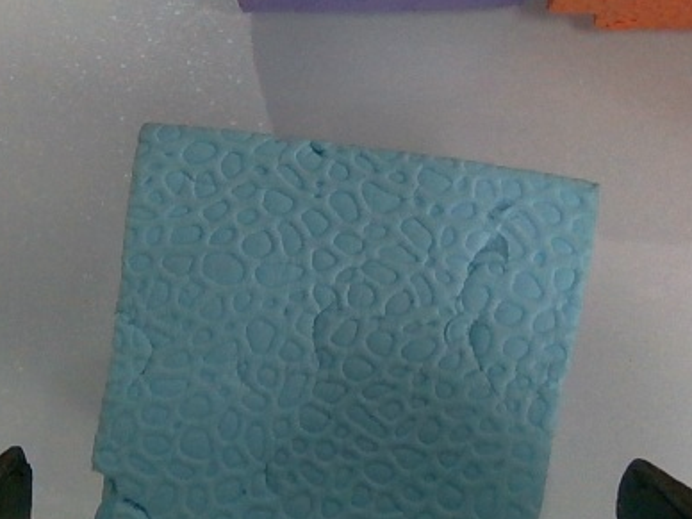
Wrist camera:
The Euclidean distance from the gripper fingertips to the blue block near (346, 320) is 2.5 centimetres.
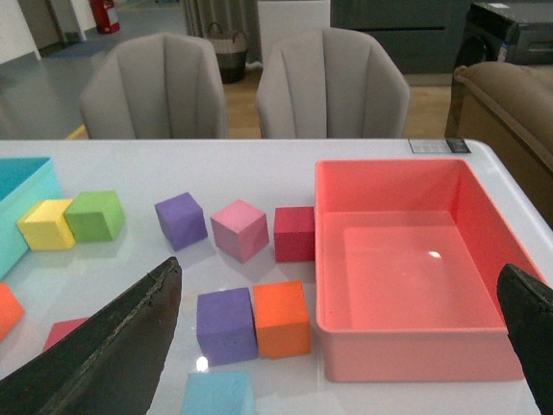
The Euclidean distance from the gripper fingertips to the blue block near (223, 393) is 31.4 centimetres.
